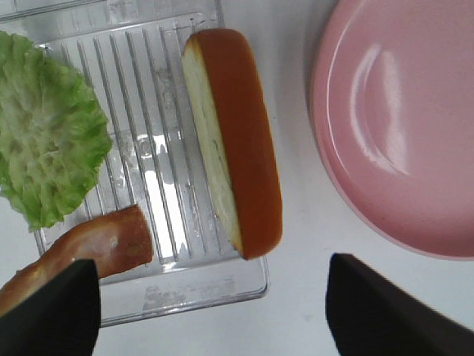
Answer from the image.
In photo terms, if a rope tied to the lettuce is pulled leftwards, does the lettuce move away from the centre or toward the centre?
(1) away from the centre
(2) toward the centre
(1) away from the centre
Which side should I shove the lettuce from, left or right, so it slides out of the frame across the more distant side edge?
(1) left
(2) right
(1) left
